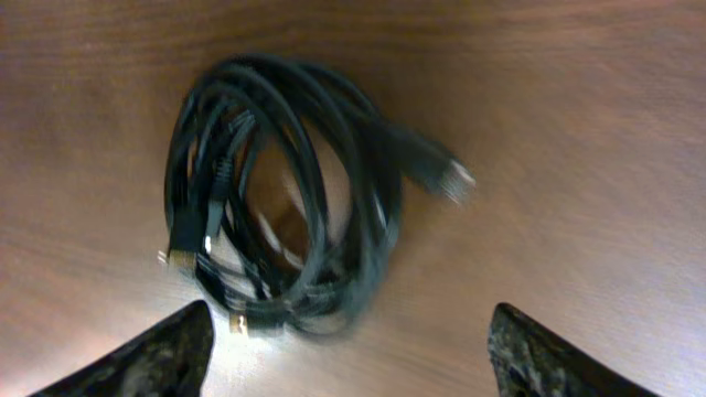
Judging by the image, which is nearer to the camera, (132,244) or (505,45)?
(505,45)

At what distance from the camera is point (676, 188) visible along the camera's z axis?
0.117 meters

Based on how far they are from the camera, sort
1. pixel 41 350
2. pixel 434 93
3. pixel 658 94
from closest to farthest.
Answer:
1. pixel 658 94
2. pixel 434 93
3. pixel 41 350

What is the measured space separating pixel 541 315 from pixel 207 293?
159 millimetres

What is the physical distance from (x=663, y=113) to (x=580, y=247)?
0.171ft

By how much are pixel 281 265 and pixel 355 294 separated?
0.171ft

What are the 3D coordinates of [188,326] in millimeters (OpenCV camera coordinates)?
(-37, 30, 81)

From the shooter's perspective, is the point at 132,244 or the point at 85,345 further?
the point at 85,345

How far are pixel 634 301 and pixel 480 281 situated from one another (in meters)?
0.054

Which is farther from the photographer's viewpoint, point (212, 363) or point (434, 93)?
point (212, 363)

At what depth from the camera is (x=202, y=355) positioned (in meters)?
0.089

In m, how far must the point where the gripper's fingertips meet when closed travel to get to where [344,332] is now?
0.107

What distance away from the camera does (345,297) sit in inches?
6.71

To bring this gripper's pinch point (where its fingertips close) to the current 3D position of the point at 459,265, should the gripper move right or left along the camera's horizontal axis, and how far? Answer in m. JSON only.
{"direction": "right", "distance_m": 0.048}

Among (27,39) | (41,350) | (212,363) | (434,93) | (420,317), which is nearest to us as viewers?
(434,93)

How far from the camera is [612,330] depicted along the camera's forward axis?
134mm

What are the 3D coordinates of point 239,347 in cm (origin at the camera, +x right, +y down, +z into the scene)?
(-7.4, 10.1, 23.8)

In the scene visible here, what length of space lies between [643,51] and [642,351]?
0.106 meters

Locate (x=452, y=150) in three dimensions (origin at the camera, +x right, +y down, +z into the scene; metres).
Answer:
(0.043, -0.019, 0.148)

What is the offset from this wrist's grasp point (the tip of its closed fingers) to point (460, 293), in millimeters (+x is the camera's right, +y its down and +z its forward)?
(49, 8, 64)

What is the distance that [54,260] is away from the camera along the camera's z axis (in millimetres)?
341

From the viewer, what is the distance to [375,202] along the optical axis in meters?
0.144

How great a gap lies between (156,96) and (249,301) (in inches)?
5.62

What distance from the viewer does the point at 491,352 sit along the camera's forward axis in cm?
9.4

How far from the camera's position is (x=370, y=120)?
0.144 metres

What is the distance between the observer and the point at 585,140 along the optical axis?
0.126 meters

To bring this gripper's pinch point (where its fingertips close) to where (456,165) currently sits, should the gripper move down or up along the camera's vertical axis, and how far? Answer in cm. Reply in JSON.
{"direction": "up", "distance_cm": 4.7}
